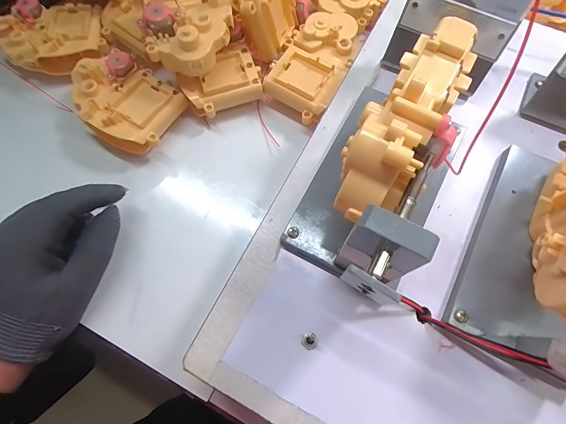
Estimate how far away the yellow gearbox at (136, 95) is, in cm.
29.8
